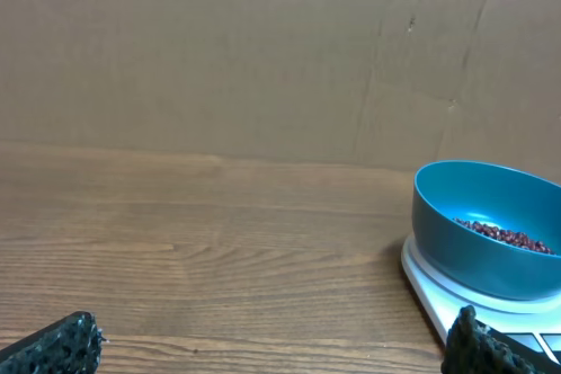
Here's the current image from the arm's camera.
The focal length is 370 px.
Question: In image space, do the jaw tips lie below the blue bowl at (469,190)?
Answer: Yes.

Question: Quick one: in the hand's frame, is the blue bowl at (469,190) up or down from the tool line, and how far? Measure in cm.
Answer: Down by 9.4 cm.

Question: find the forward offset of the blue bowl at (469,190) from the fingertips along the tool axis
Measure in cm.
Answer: 30.2 cm.

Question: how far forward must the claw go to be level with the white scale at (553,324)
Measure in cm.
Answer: 16.3 cm.

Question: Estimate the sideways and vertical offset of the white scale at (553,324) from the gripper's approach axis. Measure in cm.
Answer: Right by 23.6 cm, then down by 15.8 cm.

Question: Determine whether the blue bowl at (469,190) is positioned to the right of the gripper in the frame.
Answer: Yes.

